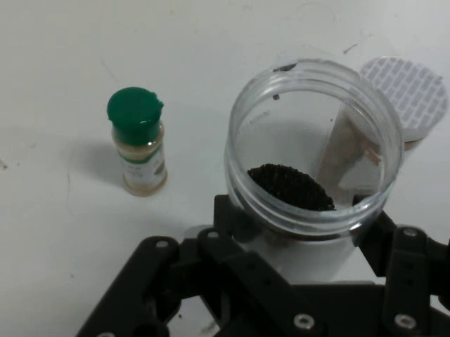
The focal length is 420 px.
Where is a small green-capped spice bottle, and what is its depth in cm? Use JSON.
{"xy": [135, 108], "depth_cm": 29.0}
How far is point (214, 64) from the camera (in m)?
0.448
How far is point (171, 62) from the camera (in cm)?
44.6
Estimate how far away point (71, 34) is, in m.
0.455
